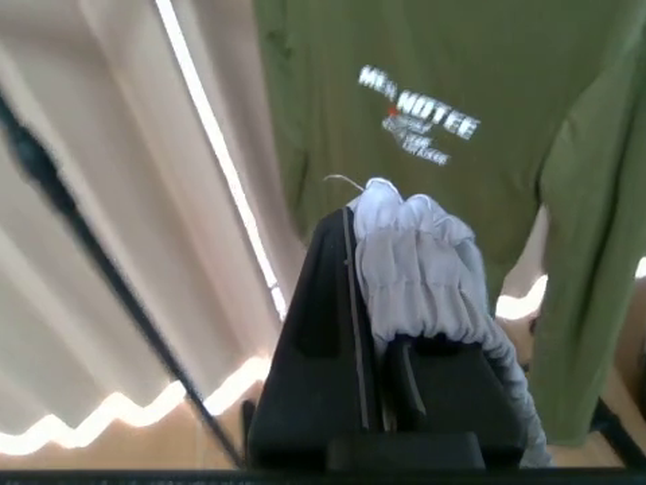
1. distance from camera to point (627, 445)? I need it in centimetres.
I'd say 82.4 cm.
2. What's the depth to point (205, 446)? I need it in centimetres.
The depth is 96.7 cm.
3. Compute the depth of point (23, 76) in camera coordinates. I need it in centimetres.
Roughly 53.2 cm.
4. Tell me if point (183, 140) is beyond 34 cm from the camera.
yes
